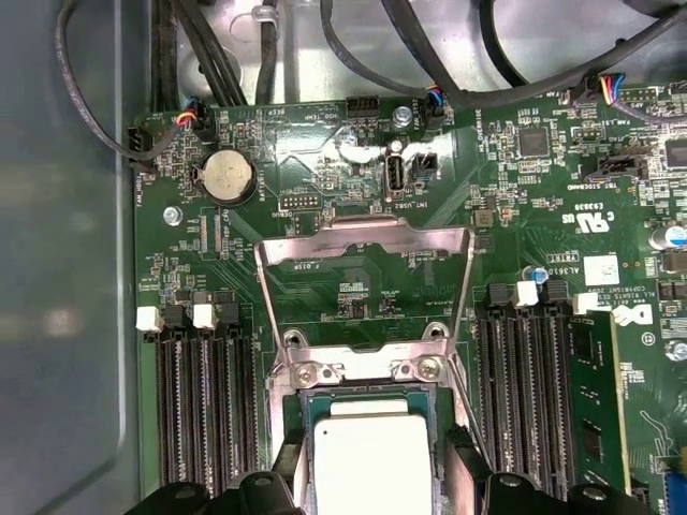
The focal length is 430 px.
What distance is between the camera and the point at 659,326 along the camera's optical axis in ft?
0.538

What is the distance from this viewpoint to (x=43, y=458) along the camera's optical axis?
0.119 meters

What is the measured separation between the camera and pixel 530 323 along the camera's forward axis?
15.9 cm

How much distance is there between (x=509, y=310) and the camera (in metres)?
0.158

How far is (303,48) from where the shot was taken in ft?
0.622

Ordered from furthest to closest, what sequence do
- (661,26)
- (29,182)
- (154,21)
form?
(154,21), (661,26), (29,182)

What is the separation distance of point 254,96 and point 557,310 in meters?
0.154

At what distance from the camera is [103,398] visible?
148mm

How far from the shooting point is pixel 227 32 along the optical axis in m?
0.195

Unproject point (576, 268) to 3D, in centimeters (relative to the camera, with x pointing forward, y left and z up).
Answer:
(16.6, -9.2, -0.2)

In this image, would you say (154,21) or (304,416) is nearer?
(304,416)

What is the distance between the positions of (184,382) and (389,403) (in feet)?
0.258

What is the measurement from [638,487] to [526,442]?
4.0 centimetres

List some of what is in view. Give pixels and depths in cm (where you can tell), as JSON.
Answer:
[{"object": "coin battery", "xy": [228, 176], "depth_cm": 16.5}, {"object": "cpu cover", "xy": [365, 234]}]

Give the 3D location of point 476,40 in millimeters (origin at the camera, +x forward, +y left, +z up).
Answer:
(187, -59, 99)

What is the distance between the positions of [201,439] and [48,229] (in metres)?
0.092

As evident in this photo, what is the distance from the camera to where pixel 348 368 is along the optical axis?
0.520ft

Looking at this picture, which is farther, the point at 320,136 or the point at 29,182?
the point at 320,136
